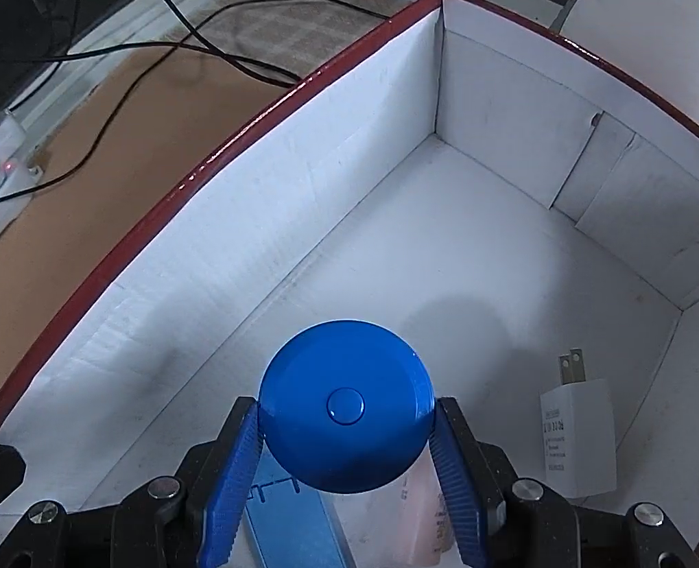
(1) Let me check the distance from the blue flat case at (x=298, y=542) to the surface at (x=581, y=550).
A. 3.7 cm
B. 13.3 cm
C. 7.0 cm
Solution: B
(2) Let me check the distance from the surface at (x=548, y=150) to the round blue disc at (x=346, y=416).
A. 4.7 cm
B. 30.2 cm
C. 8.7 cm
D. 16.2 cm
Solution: D
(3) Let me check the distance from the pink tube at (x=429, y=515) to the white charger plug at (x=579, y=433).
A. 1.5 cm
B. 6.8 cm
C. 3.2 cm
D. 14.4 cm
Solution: B
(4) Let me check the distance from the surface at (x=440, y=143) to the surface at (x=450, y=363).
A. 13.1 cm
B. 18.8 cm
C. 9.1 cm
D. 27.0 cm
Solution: A
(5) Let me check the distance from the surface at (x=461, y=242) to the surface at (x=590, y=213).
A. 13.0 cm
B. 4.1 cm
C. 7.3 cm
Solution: C
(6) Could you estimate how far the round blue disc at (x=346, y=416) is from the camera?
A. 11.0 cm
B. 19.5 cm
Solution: A
